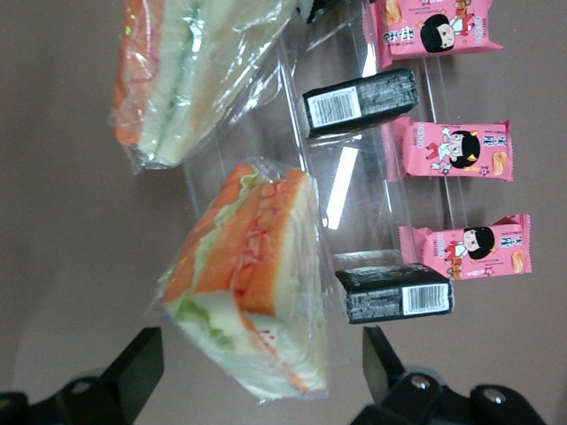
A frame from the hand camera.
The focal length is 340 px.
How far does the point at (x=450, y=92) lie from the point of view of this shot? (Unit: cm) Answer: 36.6
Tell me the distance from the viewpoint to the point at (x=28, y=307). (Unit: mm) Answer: 361
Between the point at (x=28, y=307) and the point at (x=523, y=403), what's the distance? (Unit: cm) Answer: 43.7
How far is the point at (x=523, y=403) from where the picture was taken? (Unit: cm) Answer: 8.7
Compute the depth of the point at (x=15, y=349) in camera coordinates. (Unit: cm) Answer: 36.4
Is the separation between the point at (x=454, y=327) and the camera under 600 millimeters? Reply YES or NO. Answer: YES.
